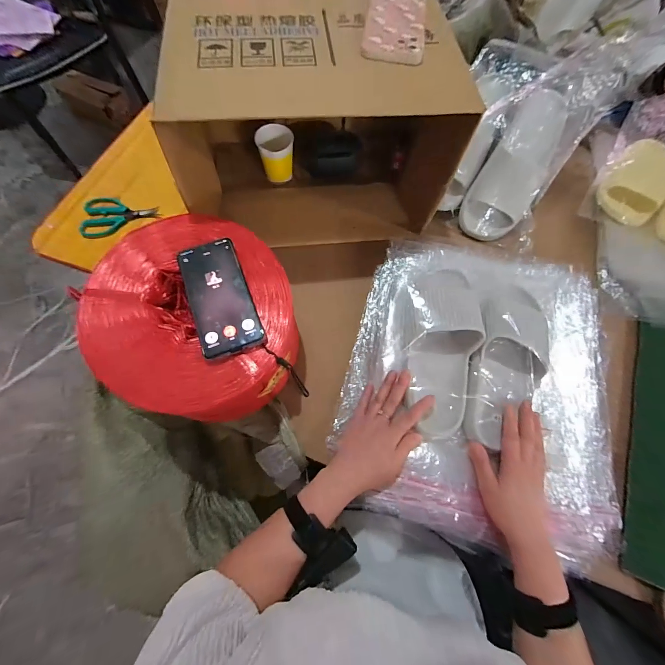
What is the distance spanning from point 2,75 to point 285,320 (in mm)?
1894

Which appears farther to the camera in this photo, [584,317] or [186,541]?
[584,317]

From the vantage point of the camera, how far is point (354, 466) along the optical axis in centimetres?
42.3

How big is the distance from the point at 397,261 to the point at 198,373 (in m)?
0.36

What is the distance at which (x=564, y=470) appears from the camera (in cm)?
43.6

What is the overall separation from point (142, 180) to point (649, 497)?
1.14m

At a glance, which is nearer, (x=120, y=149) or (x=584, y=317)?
(x=584, y=317)

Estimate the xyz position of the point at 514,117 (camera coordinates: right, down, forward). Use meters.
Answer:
(0.316, -0.373, 0.537)

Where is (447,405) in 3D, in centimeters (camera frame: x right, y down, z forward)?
(16.6, 10.6, 44.7)

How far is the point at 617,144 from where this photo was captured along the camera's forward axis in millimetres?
691

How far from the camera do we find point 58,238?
62.9cm

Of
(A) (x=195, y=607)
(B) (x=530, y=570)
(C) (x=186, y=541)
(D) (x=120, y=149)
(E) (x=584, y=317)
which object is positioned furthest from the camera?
(D) (x=120, y=149)

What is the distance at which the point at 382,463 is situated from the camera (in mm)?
423

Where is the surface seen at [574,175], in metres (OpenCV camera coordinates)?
(0.588, -0.381, 0.750)

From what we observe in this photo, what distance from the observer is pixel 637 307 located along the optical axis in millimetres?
589

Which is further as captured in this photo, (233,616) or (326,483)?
(326,483)

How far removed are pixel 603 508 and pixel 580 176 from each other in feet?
2.37

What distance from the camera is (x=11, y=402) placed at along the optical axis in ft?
3.98

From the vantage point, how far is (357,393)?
0.49 m

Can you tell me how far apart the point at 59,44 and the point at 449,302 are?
196.6 centimetres

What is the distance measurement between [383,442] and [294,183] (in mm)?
552

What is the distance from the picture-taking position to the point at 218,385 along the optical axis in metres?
0.37

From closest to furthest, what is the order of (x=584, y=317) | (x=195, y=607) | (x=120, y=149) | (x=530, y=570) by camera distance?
(x=195, y=607), (x=530, y=570), (x=584, y=317), (x=120, y=149)
